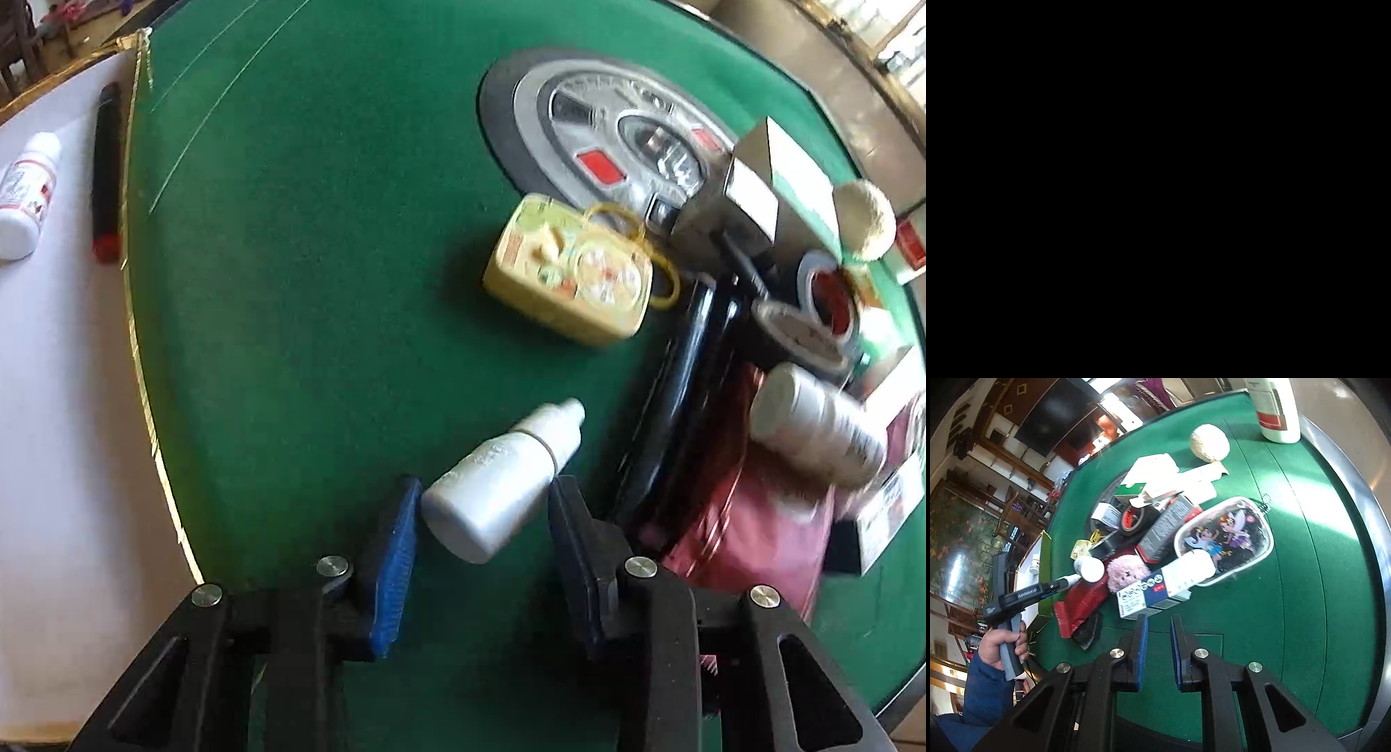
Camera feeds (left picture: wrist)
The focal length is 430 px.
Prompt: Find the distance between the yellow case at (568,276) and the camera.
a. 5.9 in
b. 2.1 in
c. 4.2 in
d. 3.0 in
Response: a

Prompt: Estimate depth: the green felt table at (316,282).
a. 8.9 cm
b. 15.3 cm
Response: b

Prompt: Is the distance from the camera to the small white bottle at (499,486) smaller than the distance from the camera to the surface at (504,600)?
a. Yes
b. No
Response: a

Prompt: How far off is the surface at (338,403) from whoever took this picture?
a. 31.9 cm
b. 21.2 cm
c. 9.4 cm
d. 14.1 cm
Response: d

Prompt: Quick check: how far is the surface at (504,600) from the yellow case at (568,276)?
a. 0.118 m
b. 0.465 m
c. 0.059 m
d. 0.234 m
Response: a

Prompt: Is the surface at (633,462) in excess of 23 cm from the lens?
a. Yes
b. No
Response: b

